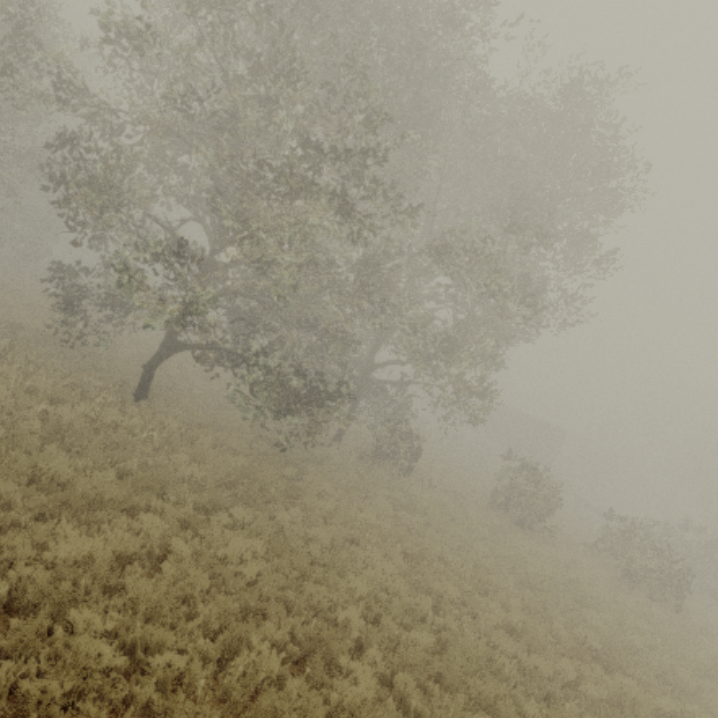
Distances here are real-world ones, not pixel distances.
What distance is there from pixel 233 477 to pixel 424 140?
11.6 metres

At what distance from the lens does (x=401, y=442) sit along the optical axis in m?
22.8

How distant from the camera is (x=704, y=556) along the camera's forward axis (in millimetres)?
27950

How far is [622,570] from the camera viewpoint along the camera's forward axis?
2194cm

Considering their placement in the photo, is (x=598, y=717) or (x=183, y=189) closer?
(x=598, y=717)

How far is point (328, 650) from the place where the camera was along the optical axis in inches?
303

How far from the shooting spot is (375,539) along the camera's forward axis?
44.6 ft

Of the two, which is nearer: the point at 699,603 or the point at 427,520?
the point at 427,520

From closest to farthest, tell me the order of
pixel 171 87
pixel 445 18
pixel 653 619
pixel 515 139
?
1. pixel 171 87
2. pixel 445 18
3. pixel 653 619
4. pixel 515 139

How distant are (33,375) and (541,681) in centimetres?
1428

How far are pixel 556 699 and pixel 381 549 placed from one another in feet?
14.5

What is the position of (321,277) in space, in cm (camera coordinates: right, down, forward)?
(-128, -261, 1663)

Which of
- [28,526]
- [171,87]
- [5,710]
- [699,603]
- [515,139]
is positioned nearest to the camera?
[5,710]

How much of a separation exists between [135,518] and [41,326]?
588 inches

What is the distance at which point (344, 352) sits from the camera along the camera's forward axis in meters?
17.8

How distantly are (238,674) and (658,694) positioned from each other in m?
10.5

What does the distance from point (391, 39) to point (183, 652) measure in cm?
1555

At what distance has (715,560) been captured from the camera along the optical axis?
27.9 m

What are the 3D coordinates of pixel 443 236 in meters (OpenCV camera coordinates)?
(2.84, -4.24, 18.30)

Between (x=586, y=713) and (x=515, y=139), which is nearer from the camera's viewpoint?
(x=586, y=713)

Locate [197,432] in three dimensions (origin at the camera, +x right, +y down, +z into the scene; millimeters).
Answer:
(-4942, 2216, 15450)

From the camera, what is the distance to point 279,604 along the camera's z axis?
27.9 ft
